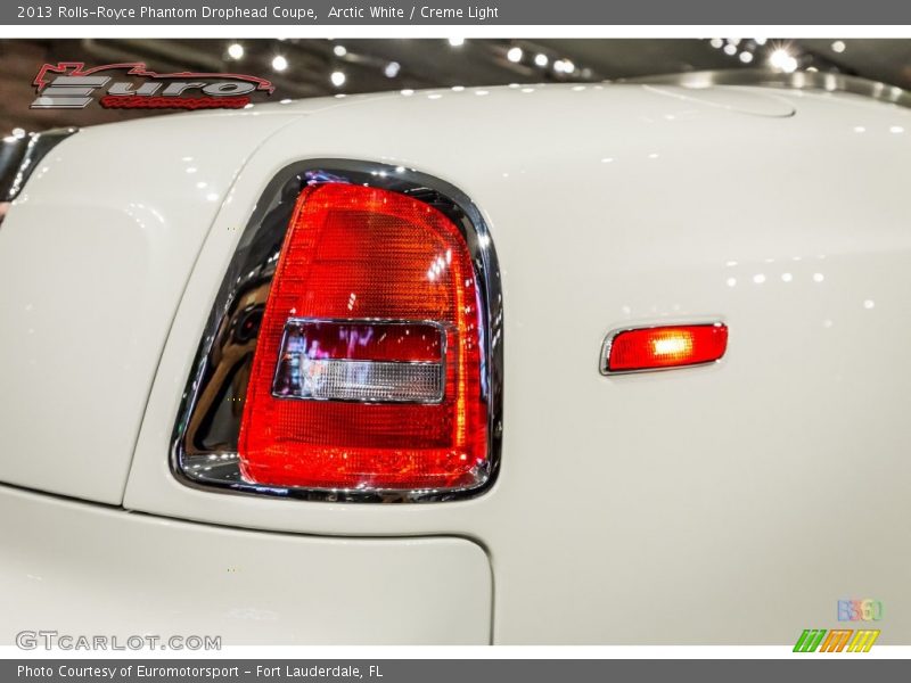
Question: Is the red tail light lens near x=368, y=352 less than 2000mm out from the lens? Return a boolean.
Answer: true

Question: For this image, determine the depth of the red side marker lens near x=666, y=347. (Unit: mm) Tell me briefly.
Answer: About 1077mm from the camera.

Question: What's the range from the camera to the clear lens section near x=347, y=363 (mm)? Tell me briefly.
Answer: Looks like 1057mm.

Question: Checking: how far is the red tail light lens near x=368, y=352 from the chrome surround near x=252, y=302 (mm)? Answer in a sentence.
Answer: It comes to 109mm.

